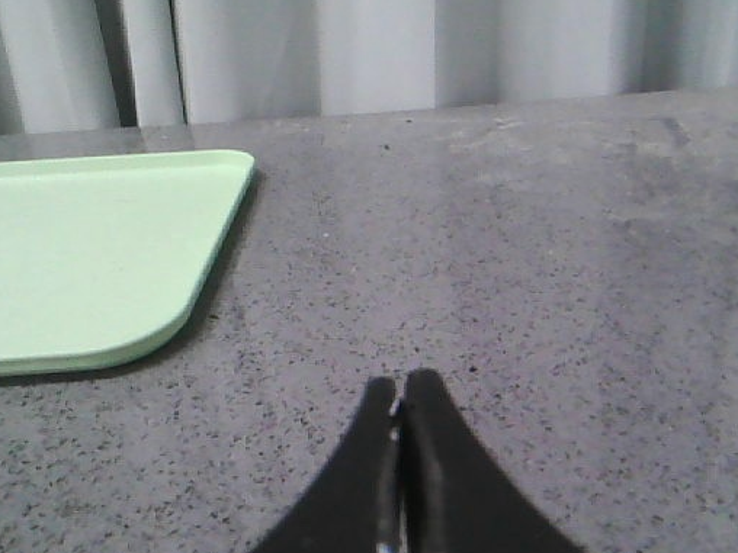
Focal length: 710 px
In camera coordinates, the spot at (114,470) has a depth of 24.7 centimeters.
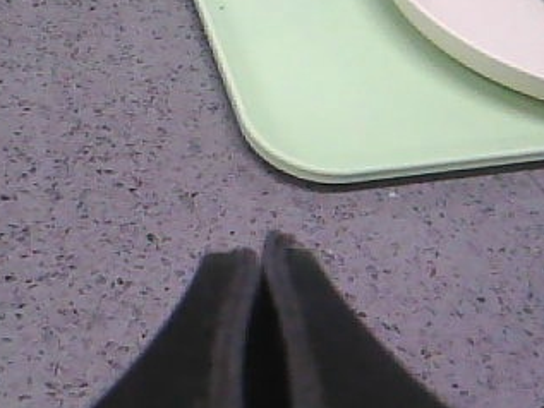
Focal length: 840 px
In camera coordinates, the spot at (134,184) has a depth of 31.2 centimeters.
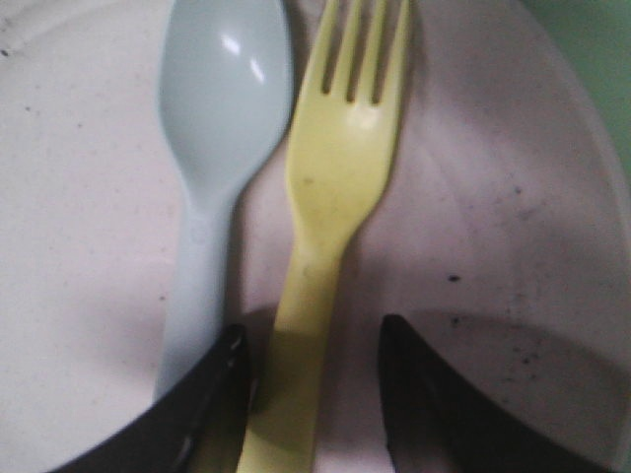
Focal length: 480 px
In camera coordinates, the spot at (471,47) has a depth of 11.4 centimeters.
